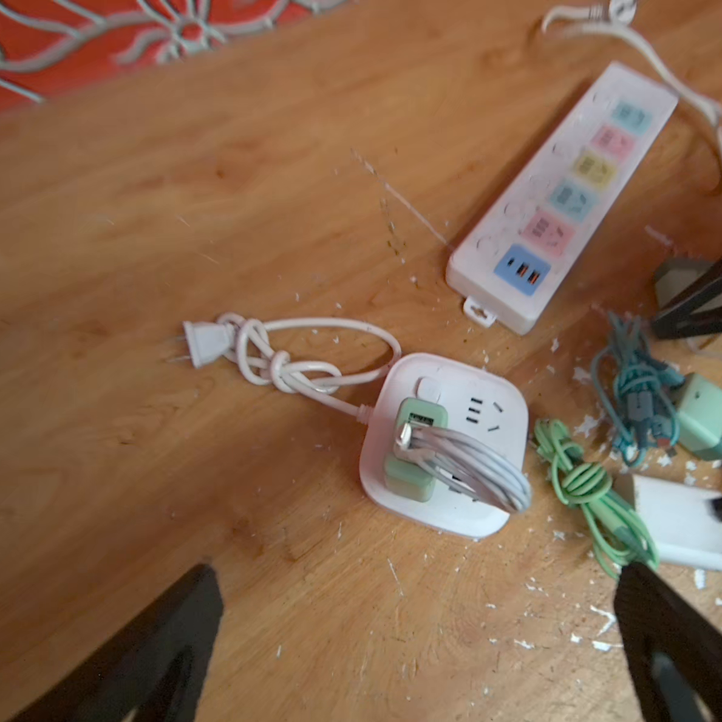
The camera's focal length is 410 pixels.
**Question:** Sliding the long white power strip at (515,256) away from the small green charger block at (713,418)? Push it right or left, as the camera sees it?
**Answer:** Left

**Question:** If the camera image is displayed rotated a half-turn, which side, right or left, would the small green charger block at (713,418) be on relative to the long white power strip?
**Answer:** Left

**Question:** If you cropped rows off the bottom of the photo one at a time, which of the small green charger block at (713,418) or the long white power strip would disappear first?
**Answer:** The small green charger block

